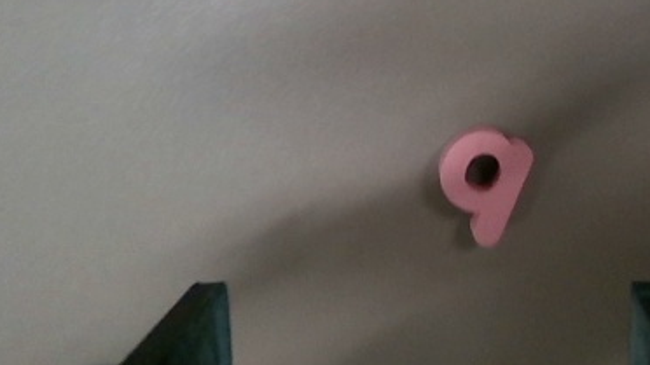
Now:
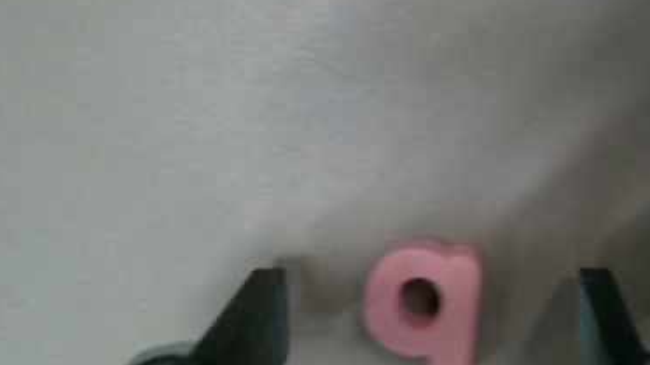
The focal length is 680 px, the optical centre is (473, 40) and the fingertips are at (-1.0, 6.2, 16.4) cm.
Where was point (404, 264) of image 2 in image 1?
[479, 142]
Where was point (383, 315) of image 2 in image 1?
[453, 175]
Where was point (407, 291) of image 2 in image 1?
[476, 162]
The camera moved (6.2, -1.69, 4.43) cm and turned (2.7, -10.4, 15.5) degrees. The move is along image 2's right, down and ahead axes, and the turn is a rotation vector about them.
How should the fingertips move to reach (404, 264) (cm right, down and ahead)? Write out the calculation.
Same point in image 1: (479, 142)
Lens distortion: small
With the camera's turn undone = (479, 142) rotated by (-2.7, 10.4, -15.5) degrees = (636, 155)
Disparity in x = 636 - 404 = 232 px
Pixels from centre = 636 - 473 = 163 px
Depth = (focal length * move right - pixels from centre * move ahead) / disparity = (680 * 6.2 - 163 * 4.43) / 232 = (4216 - 722.09) / 232 = 3493.91 / 232 = 15.1 cm
Right of the camera = (x - centre x) * depth / focal length = (404 - 473) * 15.1 / 680 = -1.5 cm
Down from the camera = (y - centre y) * depth / focal length = (264 - 40) * 15.1 / 680 = 5.0 cm
From the fingertips = (right, down, depth) - fingertips = (-1.5, 5.0, 15.1) - (-1.0, 6.2, 16.4) = (-0.5, -1.2, -1.3) cm
Between the fingers? maybe
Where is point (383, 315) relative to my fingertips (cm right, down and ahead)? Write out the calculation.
Same point in image 1: (453, 175)
Lens distortion: small
With the camera's turn undone = (453, 175) rotated by (-2.7, 10.4, -15.5) degrees = (619, 194)
Disparity in x = 619 - 383 = 236 px
Pixels from centre = 619 - 473 = 146 px
Depth = (focal length * move right - pixels from centre * move ahead) / disparity = (680 * 6.2 - 146 * 4.43) / 236 = (4216 - 646.78) / 236 = 3569.22 / 236 = 15.1 cm
Right of the camera = (x - centre x) * depth / focal length = (383 - 473) * 15.1 / 680 = -2.0 cm
Down from the camera = (y - centre y) * depth / focal length = (315 - 40) * 15.1 / 680 = 6.1 cm
From the fingertips = (right, down, depth) - fingertips = (-2.0, 6.1, 15.1) - (-1.0, 6.2, 16.4) = (-1.0, -0.1, -1.3) cm
Between the fingers? yes
